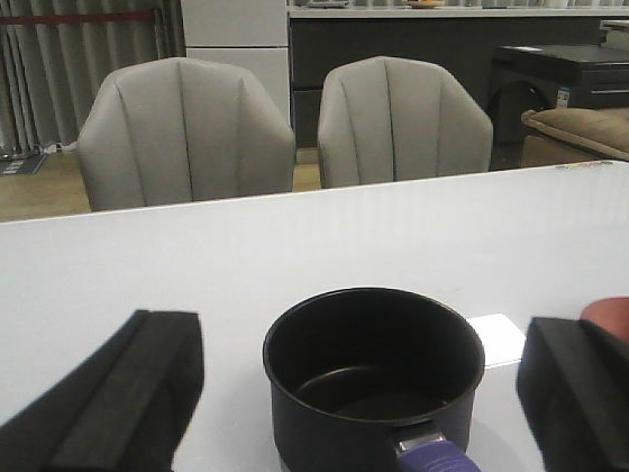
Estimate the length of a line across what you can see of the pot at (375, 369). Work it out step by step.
Actual size ≈ 14.8 cm
Edge pixels: (273, 424), (473, 396)
Apparent size = √((473 - 273)² + (424 - 396)²) = 202 px
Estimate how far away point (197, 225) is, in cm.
83.8
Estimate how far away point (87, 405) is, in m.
0.083
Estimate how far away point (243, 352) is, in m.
0.553
